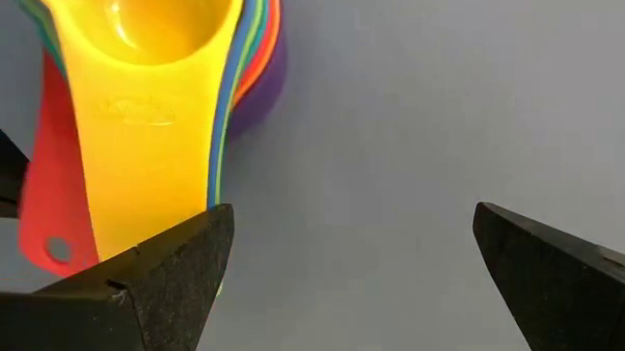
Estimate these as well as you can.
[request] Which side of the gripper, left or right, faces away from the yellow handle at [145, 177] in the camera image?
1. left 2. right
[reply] 2.
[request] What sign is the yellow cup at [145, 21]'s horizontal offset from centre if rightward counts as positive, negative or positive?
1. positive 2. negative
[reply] 2.
